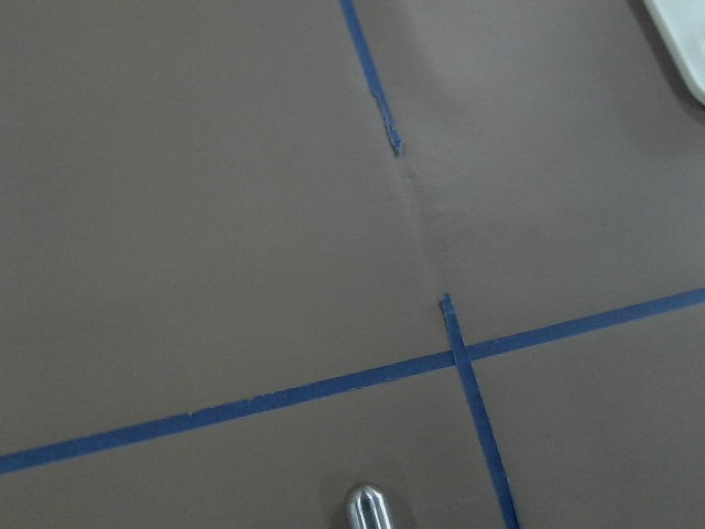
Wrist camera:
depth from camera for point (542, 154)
15.1 in
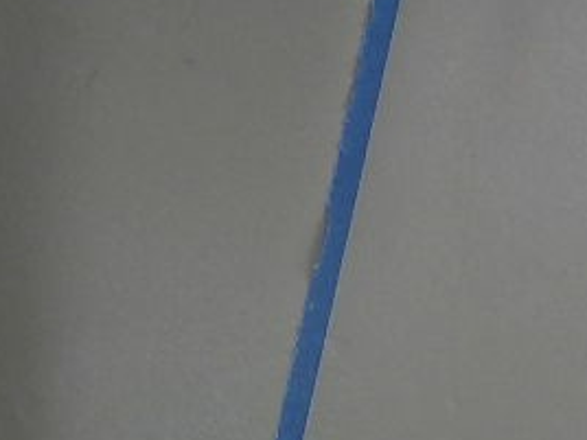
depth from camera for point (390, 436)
14.8 in
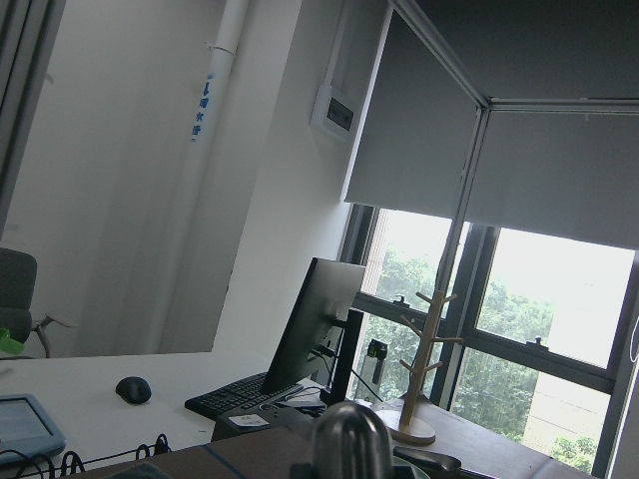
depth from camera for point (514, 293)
104.4 in
